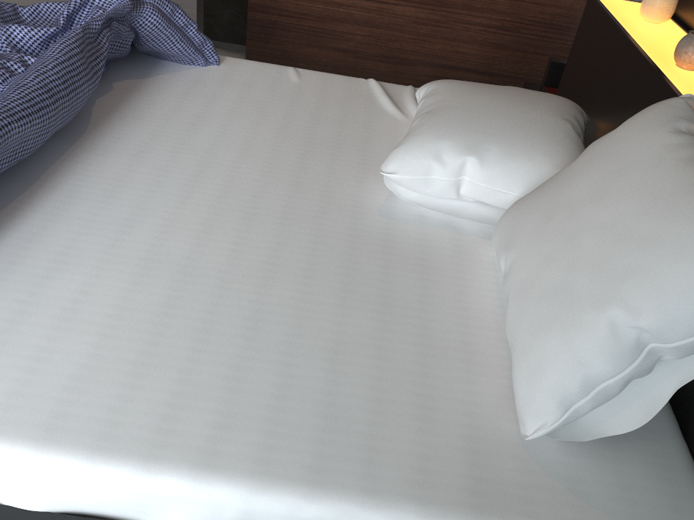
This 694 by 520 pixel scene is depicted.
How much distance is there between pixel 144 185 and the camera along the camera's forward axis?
135 cm

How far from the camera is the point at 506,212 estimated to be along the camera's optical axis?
124cm

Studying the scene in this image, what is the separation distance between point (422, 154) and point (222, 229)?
44 cm

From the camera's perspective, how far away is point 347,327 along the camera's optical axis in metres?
1.10

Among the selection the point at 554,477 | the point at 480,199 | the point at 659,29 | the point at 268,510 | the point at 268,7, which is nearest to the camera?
the point at 268,510

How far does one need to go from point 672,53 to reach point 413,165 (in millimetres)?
701

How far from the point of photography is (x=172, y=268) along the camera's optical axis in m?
1.16

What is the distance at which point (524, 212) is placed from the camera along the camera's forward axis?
1.15 metres

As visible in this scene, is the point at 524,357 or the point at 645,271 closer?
the point at 645,271

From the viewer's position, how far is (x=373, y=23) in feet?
9.56

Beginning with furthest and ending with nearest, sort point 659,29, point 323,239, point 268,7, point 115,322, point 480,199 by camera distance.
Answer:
point 268,7, point 659,29, point 480,199, point 323,239, point 115,322

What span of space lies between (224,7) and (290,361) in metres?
2.48

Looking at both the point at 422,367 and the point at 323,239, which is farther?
the point at 323,239

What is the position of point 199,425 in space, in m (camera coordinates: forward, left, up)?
(0.91, 0.20, -0.23)

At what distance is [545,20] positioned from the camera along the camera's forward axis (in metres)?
2.84

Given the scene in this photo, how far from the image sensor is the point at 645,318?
0.84 meters

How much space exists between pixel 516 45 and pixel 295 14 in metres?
1.03

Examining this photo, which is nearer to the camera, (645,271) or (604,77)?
(645,271)

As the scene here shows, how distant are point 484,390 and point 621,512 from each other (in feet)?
0.80

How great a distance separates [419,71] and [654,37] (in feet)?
5.10

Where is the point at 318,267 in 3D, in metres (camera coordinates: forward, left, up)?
(1.22, 0.05, -0.01)

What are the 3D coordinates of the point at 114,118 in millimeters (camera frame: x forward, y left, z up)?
(1564, 568, 345)

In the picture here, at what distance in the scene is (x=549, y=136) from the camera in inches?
54.3
